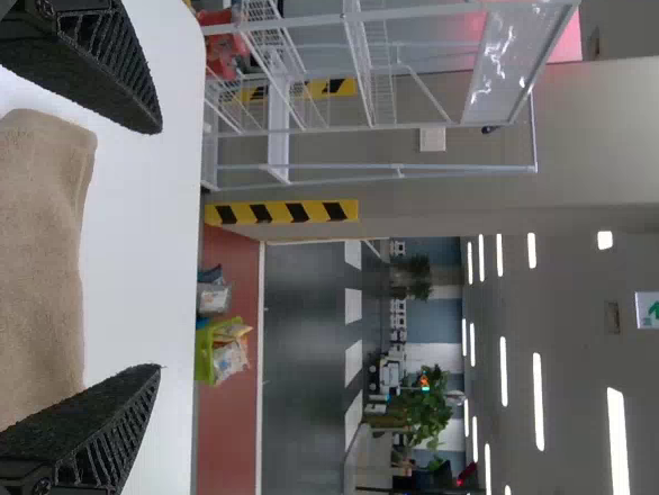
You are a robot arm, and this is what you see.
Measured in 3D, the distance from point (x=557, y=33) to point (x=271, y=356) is 279.5 centimetres.
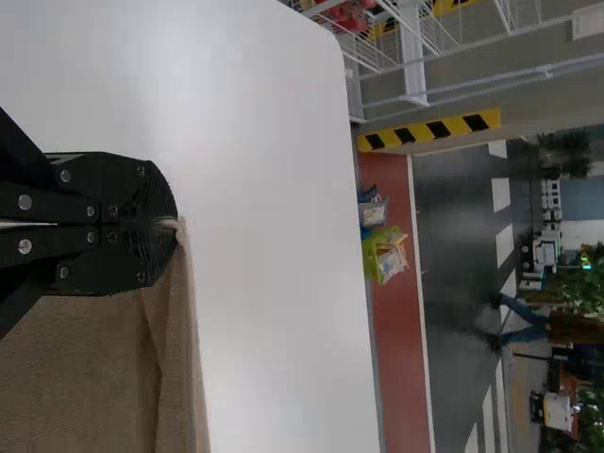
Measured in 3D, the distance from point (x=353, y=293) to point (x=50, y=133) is 42.4 centimetres.
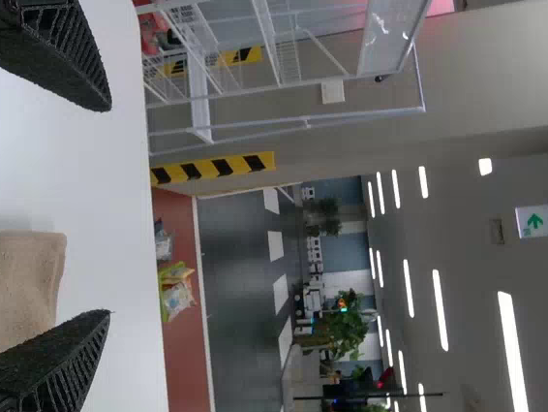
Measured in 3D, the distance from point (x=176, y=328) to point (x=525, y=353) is 313.9 centimetres.
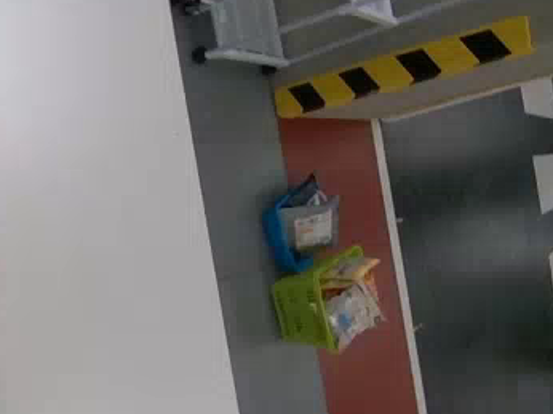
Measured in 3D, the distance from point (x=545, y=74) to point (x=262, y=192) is 113.6 centimetres.
